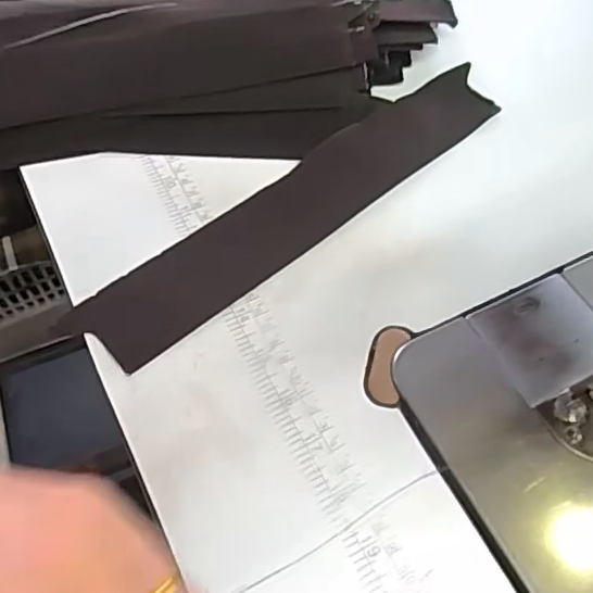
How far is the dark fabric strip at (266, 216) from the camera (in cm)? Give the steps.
Endpoints: (101, 340), (475, 91)
Actual size ≈ 25.9 cm
Apparent size = √((475 − 101)² + (340 − 91)²) = 449 px
Focal length ≈ 630 px
Distance = focal length × actual size / apparent size = 630 × 25.9 / 449 = 36.3 cm
